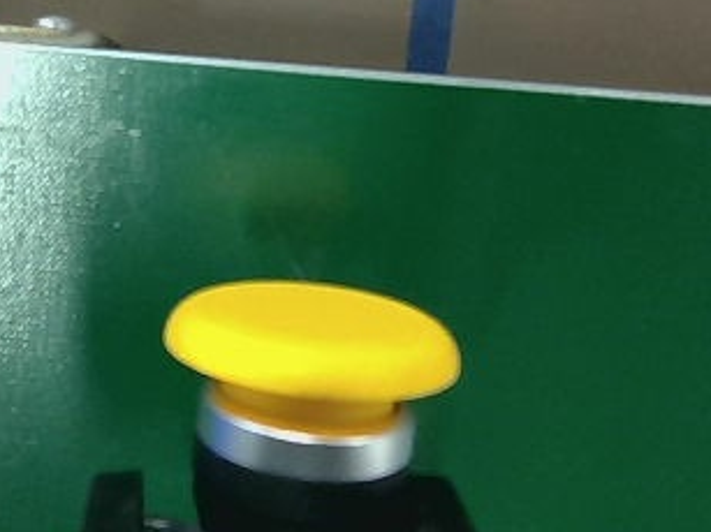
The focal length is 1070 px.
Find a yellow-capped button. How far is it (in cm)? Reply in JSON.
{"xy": [313, 357], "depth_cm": 13.9}
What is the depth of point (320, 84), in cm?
19.1
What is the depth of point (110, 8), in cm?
25.7
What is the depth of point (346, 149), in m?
0.19
